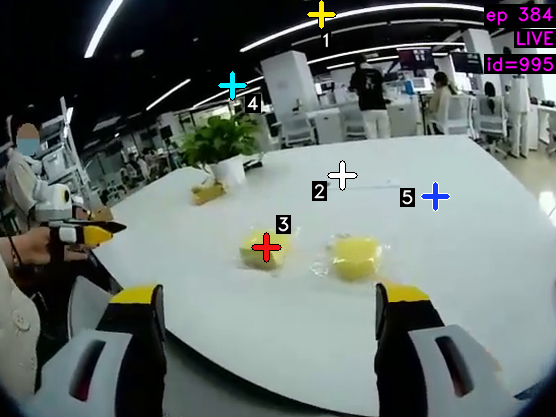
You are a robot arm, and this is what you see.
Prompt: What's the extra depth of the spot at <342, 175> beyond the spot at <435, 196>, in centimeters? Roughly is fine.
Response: 29 cm

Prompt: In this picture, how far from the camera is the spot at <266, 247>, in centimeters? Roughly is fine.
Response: 41 cm

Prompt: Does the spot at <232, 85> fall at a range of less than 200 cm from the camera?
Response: Nope

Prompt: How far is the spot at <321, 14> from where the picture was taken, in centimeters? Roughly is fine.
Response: 268 cm

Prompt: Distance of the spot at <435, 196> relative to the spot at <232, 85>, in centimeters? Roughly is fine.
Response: 610 cm

